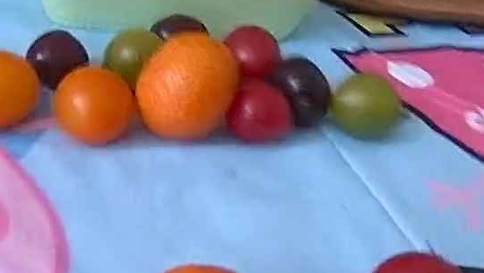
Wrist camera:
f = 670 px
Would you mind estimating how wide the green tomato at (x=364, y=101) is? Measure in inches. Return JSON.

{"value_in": 1.1}

